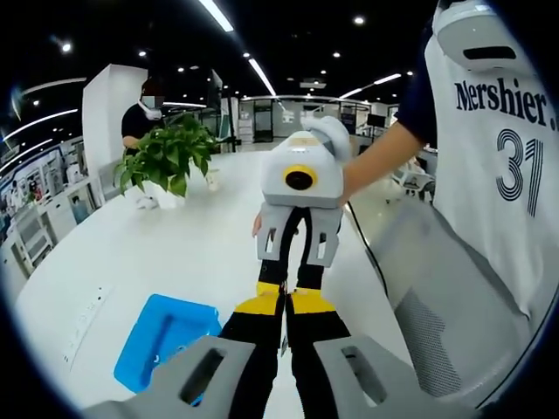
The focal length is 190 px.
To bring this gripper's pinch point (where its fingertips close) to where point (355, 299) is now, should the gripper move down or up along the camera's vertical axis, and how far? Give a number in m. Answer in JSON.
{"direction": "down", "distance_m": 0.099}

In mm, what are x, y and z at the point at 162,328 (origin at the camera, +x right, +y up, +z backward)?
(-194, -193, -204)

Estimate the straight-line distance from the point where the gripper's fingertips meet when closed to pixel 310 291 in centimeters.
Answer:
3.8

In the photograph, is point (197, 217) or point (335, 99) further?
point (335, 99)

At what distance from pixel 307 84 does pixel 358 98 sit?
1.830m

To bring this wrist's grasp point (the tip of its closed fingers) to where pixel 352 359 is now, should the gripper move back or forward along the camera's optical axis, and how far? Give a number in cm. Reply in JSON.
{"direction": "back", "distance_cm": 7.1}

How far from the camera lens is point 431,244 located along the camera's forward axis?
254mm

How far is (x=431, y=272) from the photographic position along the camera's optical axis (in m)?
0.239

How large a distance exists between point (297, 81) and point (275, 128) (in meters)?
1.769

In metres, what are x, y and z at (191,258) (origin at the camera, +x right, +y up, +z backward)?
(-0.207, -0.112, -0.374)

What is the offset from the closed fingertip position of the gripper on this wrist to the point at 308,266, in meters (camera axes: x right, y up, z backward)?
(0.020, 0.008, -0.041)

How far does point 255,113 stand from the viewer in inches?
215.86

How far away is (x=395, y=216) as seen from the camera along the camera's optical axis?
34.6cm

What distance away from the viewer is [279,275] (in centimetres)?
15.7

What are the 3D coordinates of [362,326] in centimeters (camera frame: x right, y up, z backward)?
(12.6, -18.3, -22.5)

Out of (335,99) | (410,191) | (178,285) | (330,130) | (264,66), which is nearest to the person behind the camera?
(330,130)

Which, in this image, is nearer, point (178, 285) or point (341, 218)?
point (341, 218)

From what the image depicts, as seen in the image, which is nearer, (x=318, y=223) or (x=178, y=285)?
(x=318, y=223)

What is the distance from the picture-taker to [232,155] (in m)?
1.577

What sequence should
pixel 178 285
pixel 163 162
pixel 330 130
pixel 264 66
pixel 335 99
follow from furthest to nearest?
pixel 335 99 → pixel 264 66 → pixel 163 162 → pixel 178 285 → pixel 330 130

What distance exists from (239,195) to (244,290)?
465 millimetres

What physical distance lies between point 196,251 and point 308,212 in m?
0.325

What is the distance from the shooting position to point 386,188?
9.883 ft

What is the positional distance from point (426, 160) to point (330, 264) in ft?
12.633

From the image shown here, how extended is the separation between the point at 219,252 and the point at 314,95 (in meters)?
6.414

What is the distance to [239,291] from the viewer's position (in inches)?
11.95

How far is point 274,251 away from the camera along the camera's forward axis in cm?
16.9
